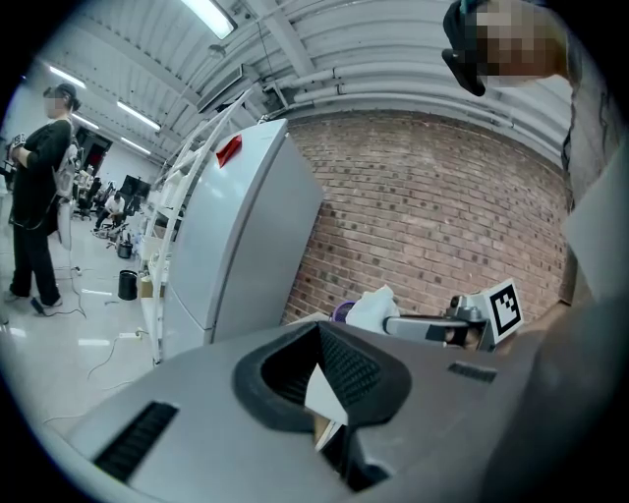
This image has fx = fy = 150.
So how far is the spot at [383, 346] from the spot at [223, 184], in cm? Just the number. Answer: 67.8
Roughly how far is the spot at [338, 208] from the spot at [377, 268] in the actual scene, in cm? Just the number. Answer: 46.1
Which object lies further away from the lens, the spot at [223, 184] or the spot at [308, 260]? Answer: spot at [308, 260]
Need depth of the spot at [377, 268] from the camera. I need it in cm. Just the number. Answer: 79.8
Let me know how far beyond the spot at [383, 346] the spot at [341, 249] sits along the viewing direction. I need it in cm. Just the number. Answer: 83.9
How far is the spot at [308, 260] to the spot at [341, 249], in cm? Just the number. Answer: 23.4
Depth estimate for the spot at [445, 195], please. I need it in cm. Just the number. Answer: 70.6
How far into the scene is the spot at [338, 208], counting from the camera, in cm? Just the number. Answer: 96.0
